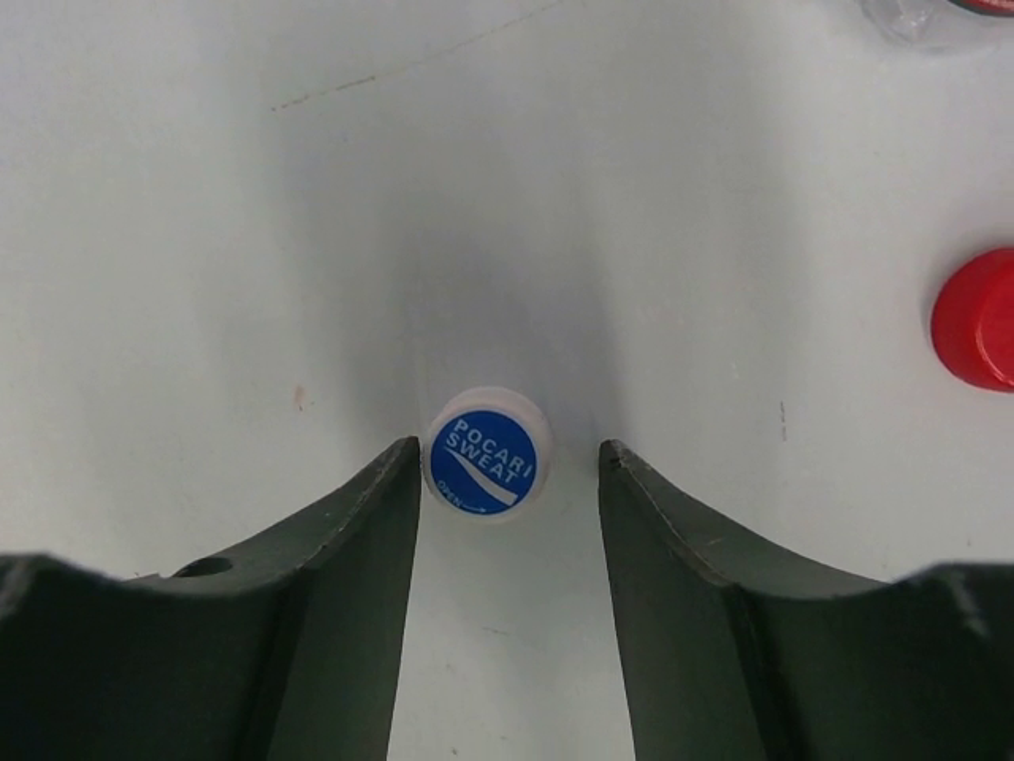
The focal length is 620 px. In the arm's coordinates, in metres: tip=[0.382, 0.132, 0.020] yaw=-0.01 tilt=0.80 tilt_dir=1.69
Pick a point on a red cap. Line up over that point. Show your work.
Red cap: at (973, 313)
Going straight down, the gripper lands at: (509, 454)
Error right in the picture ~ 0.101 m
Error up in the picture ~ 0.034 m
Picture right, in the arm's axes = (cos(yaw), sin(yaw)) = (cos(-0.01), sin(-0.01)) = (1.000, -0.010)
Picture up, in the arm's axes = (-sin(yaw), cos(yaw)) = (0.010, 1.000)
Move = error right * picture right + error up * picture up = 0.101 * (1.000, -0.010) + 0.034 * (0.010, 1.000) = (0.101, 0.033) m
New position = tip + move = (0.382, 0.132) + (0.101, 0.033) = (0.483, 0.165) m
Length of the move = sqrt(0.101**2 + 0.033**2) = 0.106 m
Lined up already (within 0.02 m)? 0.106 >= 0.02, so no
